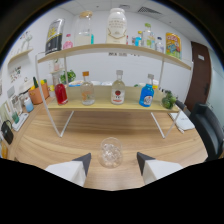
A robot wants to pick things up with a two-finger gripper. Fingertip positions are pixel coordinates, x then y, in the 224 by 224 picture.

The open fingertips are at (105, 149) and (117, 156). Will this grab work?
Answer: No

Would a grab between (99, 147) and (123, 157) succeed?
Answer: Yes

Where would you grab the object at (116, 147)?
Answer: [[96, 152], [125, 153]]

